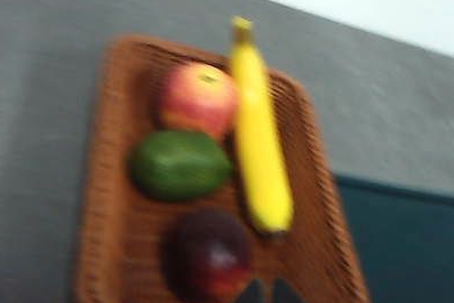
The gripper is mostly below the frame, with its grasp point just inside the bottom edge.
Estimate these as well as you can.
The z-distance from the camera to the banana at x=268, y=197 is 0.416m.
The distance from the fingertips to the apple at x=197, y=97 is 0.318m.
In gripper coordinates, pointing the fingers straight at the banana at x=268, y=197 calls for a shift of 0.001m to the left and 0.095m down.
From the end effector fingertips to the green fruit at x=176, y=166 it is 0.274m.
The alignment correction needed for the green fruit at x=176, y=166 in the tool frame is 0.069m to the left and 0.062m down.
